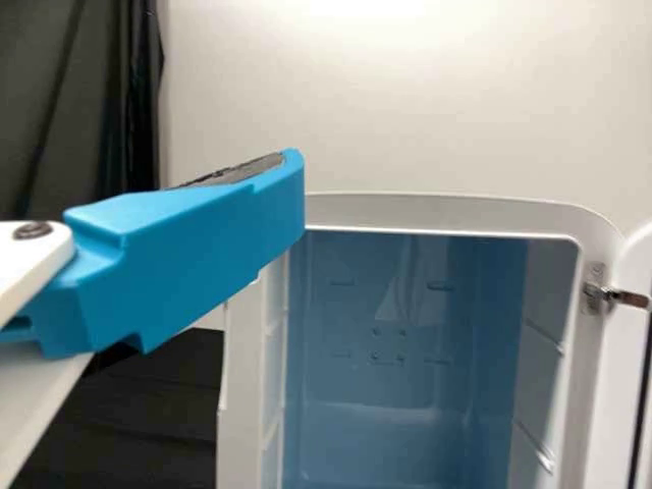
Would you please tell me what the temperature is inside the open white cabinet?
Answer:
I'm sorry, but I can't tell the temperature inside the cabinet from this photo.
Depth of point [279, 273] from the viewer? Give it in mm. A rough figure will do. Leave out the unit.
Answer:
359
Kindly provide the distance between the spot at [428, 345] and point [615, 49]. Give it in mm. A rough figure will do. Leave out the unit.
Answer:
791
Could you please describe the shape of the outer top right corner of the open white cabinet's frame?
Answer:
The outer top right corner of the frame is rounded.
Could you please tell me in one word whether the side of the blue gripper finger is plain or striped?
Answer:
Plain
